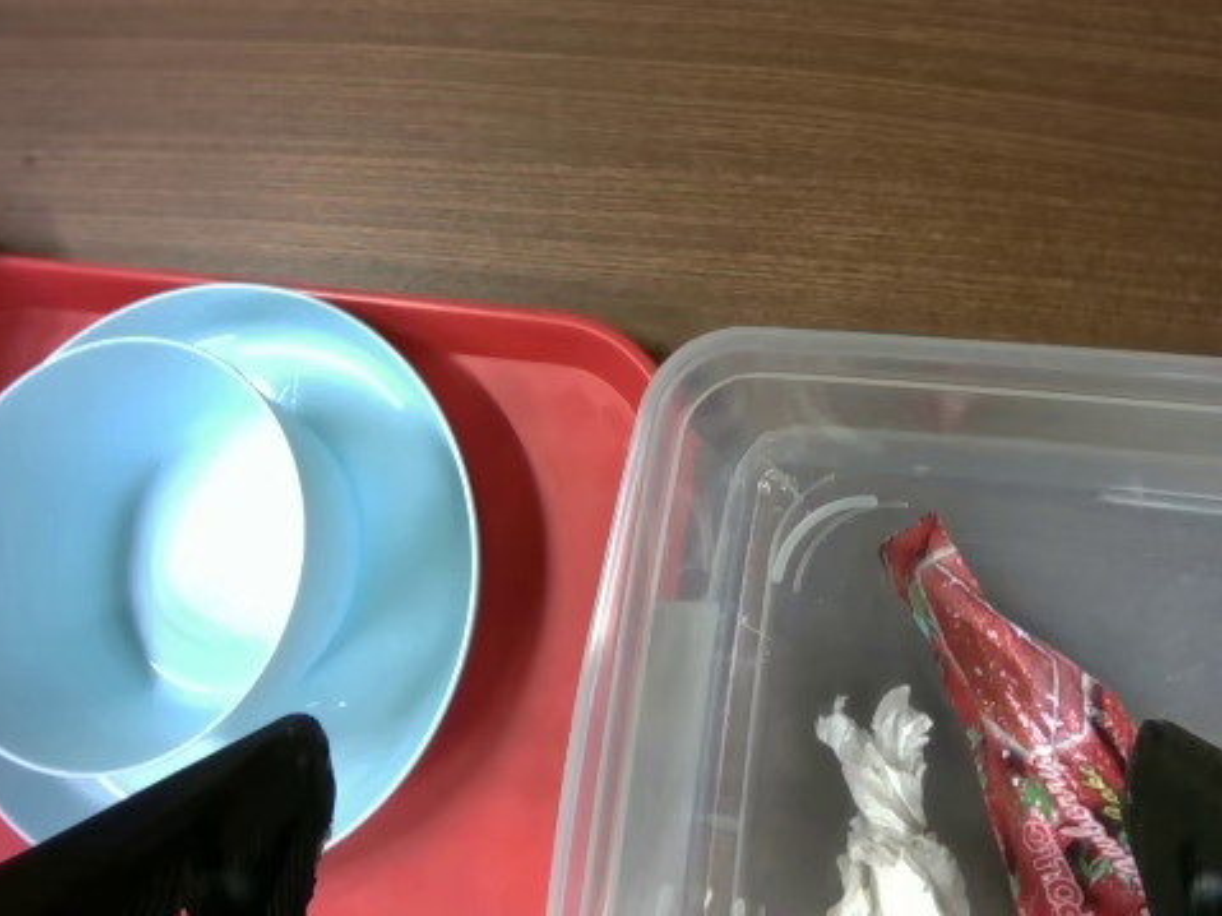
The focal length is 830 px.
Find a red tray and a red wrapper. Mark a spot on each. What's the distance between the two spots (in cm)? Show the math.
Red tray: pixel (534, 376), depth ≈ 26.6 cm
Red wrapper: pixel (1049, 725), depth ≈ 21.3 cm
Gap in the image plane ≈ 17.4 cm
Depth gap = 26.6 - 21.3 = 5.3 cm
Total distance = √(gap in the image plane² + depth gap²) = √(17.4² + 5.3²) = 18.2 cm
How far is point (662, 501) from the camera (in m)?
0.155
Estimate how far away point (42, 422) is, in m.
0.242
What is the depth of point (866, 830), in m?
0.207
